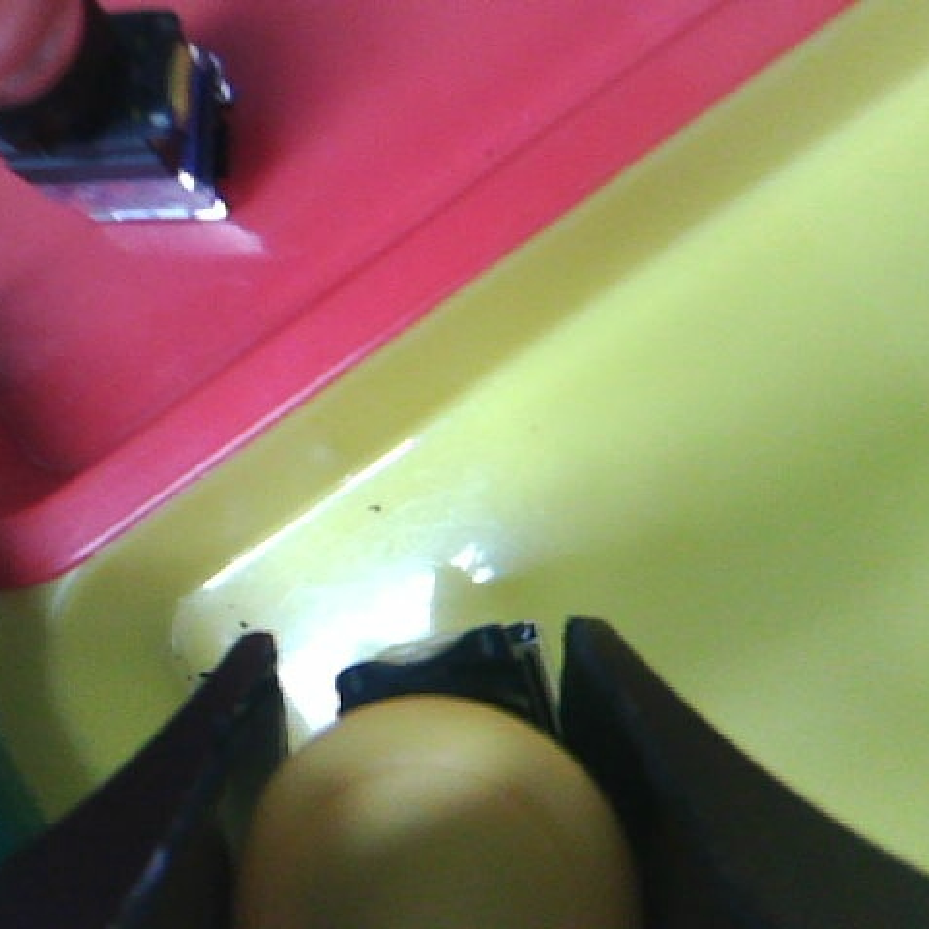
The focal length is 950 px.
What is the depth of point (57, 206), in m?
0.22
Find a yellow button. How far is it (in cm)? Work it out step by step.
Location: (440, 823)
Endpoints: (258, 811), (612, 811)
Apparent size = 612 − 258 = 354 px
Real size ≈ 3.2 cm
Distance = focal length × real size ÷ apparent size = 950 × 3.2 ÷ 354 = 8.6 cm
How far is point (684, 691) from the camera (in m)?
0.19
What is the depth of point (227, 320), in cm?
21.2
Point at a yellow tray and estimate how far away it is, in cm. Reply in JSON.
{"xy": [769, 482], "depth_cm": 19.2}
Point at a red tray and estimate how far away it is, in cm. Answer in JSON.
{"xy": [382, 215], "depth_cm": 20.8}
